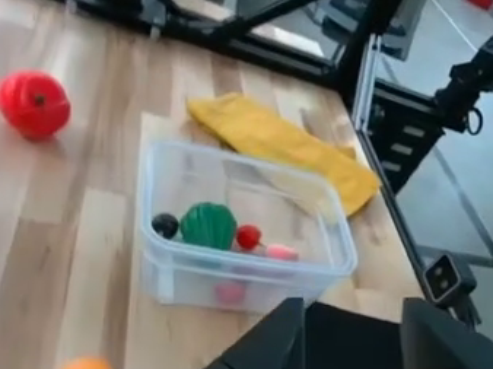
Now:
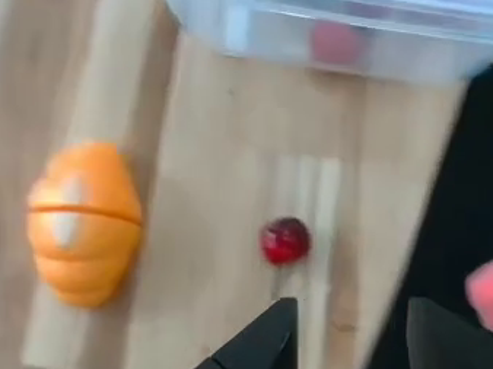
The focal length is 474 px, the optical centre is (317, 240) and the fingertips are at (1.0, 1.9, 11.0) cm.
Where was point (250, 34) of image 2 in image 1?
[175, 290]
